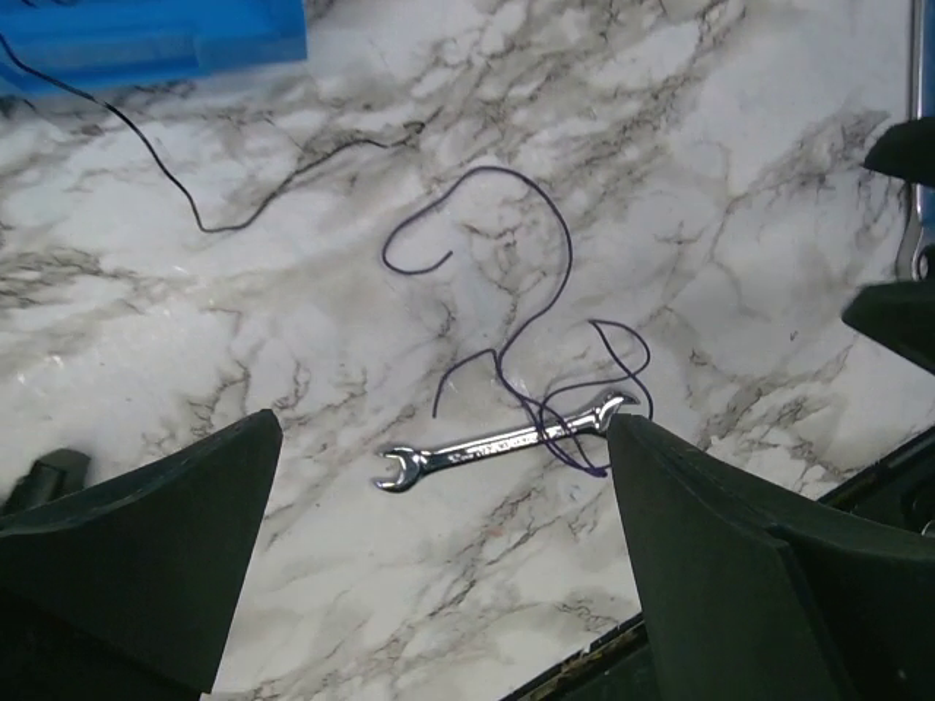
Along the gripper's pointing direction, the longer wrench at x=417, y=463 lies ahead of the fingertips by 0.065m.
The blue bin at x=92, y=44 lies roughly 0.188m from the fingertips.
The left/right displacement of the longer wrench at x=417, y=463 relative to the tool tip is 0.021m left.
